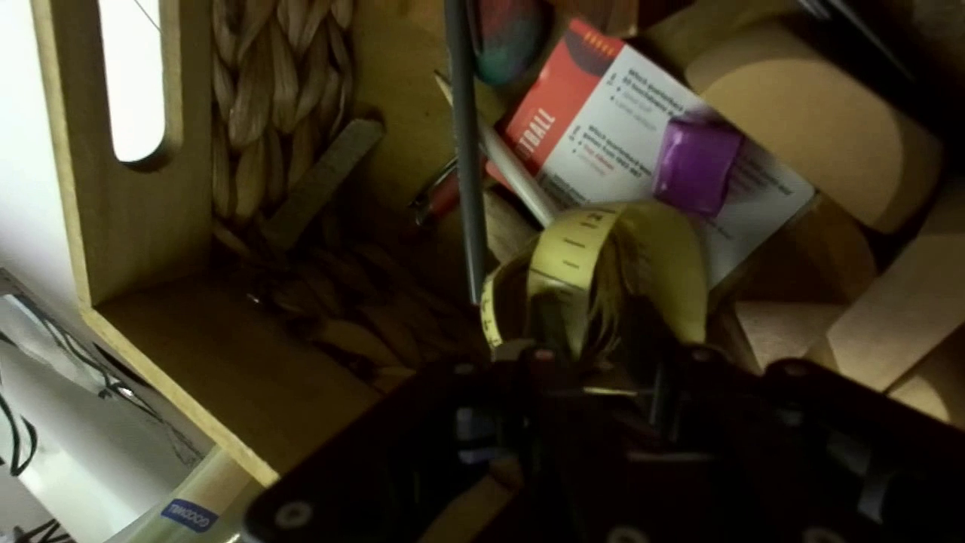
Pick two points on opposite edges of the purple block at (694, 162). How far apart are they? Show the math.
Real size ≈ 2.2 cm
Endpoints: (659, 150), (733, 176)
Size in the image = √((733 - 659)² + (176 - 150)²) = 78 px
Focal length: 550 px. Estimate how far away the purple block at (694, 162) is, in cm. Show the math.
Distance = focal length · real size / size in the image = 550 · 2.2 / 78 = 15.5 cm
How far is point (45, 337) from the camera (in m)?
0.504
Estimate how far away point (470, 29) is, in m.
0.179
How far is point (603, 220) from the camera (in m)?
0.153
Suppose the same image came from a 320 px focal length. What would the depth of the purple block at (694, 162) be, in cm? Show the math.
Distance = focal length · real size / size in the image = 320 · 2.2 / 78 = 9.0 cm
